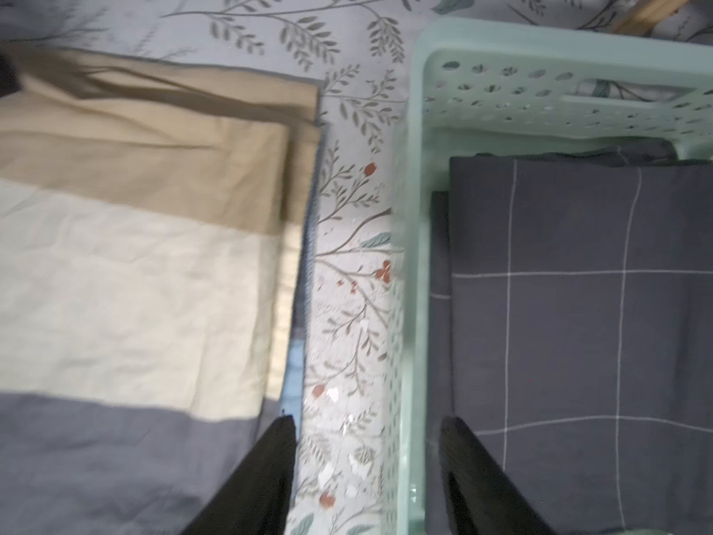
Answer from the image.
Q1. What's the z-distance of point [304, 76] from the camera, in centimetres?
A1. Roughly 20 centimetres.

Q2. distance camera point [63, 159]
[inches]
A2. Roughly 7 inches.

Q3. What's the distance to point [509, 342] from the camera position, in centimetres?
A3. Roughly 18 centimetres.

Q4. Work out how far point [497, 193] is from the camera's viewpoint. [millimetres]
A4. Roughly 177 millimetres.

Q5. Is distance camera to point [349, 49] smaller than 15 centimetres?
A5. No.

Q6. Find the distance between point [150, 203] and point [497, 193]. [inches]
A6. Roughly 8 inches.

